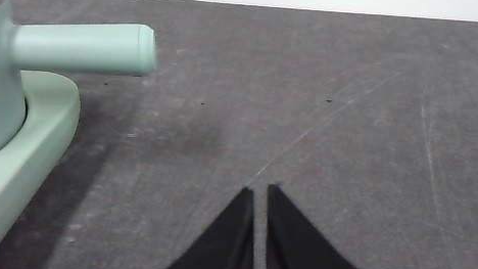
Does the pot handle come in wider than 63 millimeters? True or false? false
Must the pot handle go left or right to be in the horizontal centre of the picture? right
